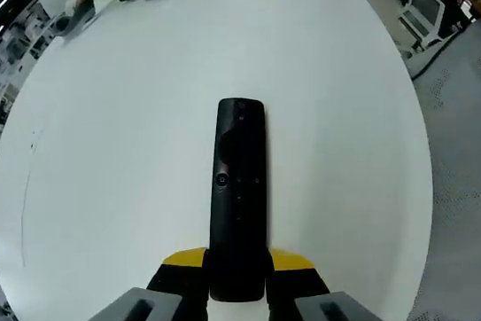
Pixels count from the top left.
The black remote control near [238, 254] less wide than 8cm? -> yes
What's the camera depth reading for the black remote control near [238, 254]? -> 10.0cm.
